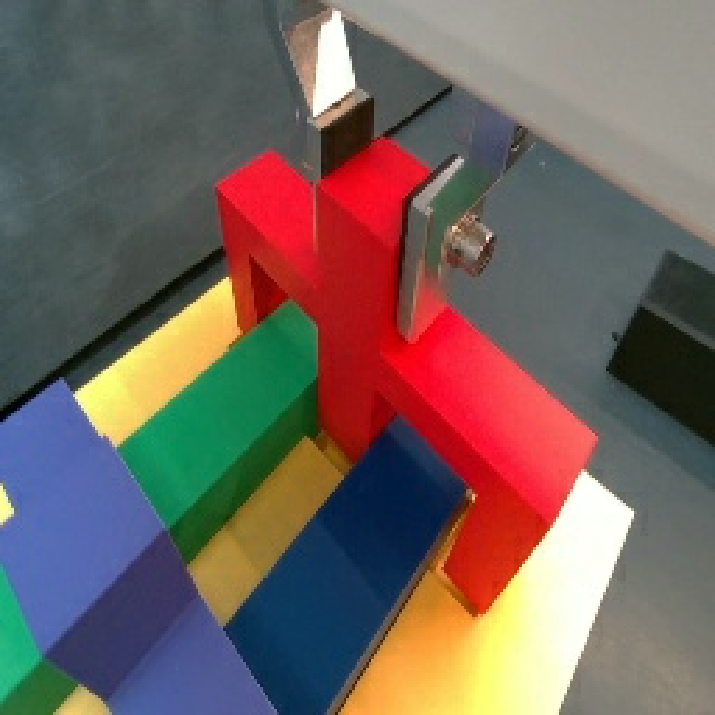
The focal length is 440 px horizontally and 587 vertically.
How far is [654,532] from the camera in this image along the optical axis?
24.9 centimetres

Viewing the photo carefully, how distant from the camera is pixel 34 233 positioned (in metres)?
0.28

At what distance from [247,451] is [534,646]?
0.412ft

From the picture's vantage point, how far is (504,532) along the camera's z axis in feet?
0.44

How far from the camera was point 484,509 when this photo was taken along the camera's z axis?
137 mm

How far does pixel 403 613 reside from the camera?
172mm

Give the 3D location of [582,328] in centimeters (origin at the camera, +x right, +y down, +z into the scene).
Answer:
(17.9, -1.9, 33.4)

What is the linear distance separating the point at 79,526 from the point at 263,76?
354mm

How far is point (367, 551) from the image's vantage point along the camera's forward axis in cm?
15.5

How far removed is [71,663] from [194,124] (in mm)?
321

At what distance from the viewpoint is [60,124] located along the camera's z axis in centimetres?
29.4

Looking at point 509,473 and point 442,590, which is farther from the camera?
point 442,590

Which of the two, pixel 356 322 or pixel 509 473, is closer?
pixel 509 473

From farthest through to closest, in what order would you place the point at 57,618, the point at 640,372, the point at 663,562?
1. the point at 640,372
2. the point at 663,562
3. the point at 57,618

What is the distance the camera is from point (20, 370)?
0.28 meters

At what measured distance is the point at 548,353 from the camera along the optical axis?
0.32 m

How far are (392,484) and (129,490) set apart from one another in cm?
9.3

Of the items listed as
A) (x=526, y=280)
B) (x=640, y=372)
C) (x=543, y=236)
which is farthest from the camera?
(x=543, y=236)

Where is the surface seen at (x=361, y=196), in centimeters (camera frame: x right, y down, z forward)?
(0.4, -3.6, 12.8)

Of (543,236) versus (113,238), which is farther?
(543,236)

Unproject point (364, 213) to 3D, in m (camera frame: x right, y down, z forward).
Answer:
(0.004, -0.031, 0.124)

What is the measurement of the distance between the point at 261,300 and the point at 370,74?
32.4 centimetres

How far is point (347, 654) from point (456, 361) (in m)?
0.08
